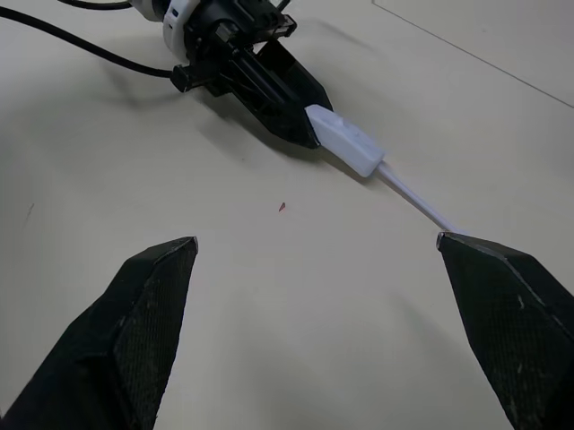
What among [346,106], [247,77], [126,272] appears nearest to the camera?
[126,272]

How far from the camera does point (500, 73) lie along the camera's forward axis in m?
0.30

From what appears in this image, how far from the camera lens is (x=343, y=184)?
0.746 feet

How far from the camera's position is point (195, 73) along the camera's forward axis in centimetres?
21.3

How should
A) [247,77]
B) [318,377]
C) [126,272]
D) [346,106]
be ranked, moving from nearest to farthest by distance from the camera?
1. [126,272]
2. [318,377]
3. [247,77]
4. [346,106]

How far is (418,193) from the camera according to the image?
0.22 meters

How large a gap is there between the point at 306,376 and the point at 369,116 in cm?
19.6

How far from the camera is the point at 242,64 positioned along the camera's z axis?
8.33 inches

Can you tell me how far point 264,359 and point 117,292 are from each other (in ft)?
0.27

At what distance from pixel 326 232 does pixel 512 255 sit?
0.13 metres

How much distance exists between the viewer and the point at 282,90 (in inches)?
8.38

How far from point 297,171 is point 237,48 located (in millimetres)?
83

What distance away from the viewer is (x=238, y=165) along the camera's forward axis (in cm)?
23.6

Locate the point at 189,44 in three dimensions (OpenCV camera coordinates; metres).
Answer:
(-0.058, -0.107, 0.220)

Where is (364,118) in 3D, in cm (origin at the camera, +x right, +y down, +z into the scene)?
(6.1, -7.1, 26.2)

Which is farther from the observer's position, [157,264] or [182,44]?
[182,44]

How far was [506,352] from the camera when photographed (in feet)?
0.23

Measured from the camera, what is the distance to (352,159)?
21.6cm

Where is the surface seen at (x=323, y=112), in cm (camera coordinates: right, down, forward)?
(2.6, -6.5, 22.3)

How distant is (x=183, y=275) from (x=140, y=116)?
0.679 feet

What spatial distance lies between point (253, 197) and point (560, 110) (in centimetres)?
25.0

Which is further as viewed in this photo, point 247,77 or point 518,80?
point 518,80

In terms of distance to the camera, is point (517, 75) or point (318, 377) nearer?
point (318, 377)
